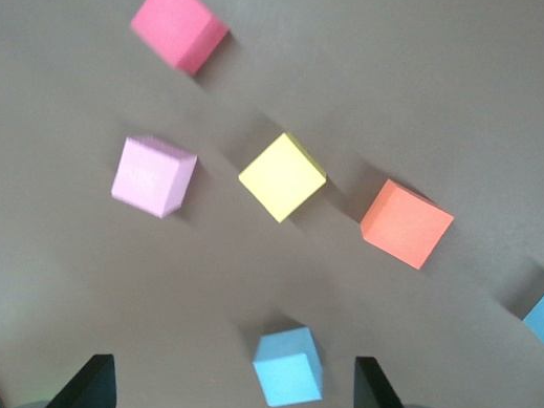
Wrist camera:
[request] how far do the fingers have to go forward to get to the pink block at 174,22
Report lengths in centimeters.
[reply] Around 23.1 cm forward.
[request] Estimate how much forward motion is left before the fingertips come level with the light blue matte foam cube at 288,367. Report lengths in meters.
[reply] Something like 0.272 m.
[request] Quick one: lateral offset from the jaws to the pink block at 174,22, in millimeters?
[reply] Estimate: 69 mm left.
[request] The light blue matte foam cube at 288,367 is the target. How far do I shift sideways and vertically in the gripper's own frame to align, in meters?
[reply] The alignment correction needed for the light blue matte foam cube at 288,367 in gripper coordinates is 0.041 m right and 0.118 m down.
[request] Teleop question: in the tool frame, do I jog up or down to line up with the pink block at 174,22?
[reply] In the tool frame, the vertical direction toward the pink block at 174,22 is up.
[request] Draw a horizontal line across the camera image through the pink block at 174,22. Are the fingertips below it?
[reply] Yes.
